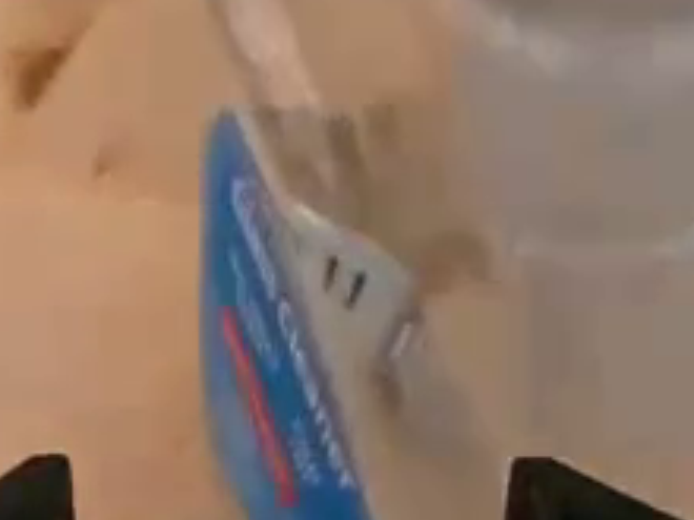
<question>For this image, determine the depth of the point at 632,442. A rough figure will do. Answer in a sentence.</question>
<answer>It's 26 cm away.</answer>
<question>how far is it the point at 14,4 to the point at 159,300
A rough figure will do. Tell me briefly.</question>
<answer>Roughly 13 cm in a straight line.</answer>
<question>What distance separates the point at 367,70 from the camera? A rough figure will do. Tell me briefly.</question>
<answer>Approximately 31 cm.</answer>
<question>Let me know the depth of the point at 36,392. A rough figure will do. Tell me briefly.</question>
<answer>Somewhere near 26 cm.</answer>
